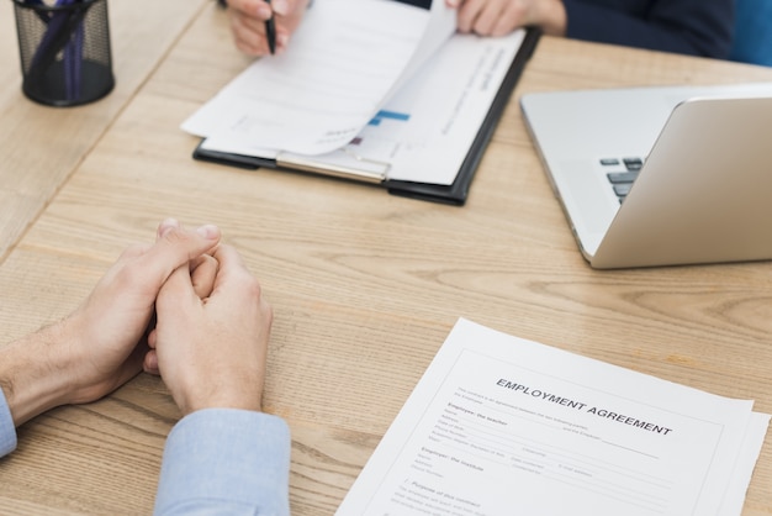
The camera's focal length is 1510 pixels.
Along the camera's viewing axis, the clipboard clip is 1.26 metres out.
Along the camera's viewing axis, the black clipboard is 1.25 metres out.
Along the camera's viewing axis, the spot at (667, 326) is 1.14 metres out.
